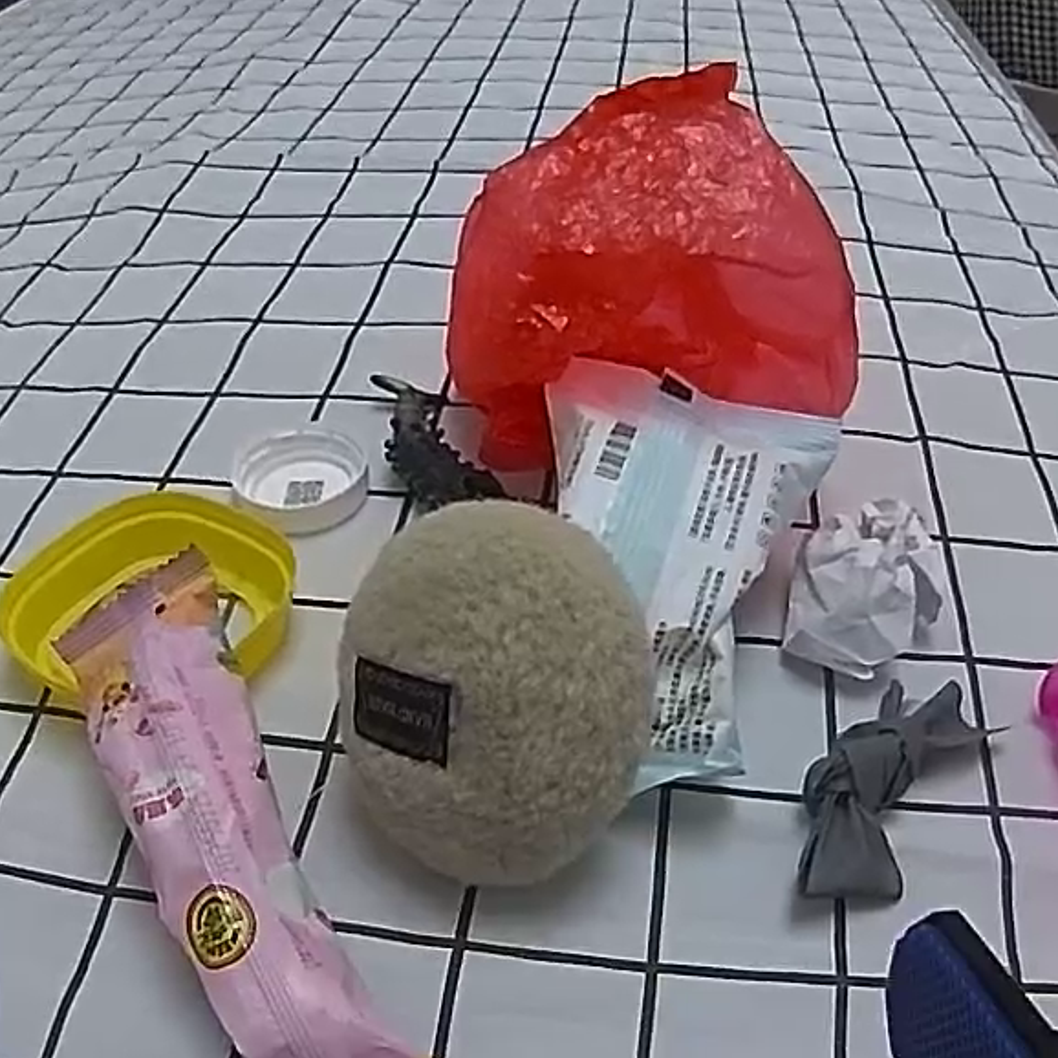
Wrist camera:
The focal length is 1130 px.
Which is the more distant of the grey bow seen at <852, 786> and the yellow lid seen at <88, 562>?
the yellow lid
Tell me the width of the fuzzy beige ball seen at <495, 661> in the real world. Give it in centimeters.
6.0 cm
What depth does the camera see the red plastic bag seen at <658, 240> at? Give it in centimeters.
24.9 cm
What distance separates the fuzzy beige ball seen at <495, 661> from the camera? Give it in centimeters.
20.1 cm
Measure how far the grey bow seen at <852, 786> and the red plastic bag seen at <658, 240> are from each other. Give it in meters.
0.131 m
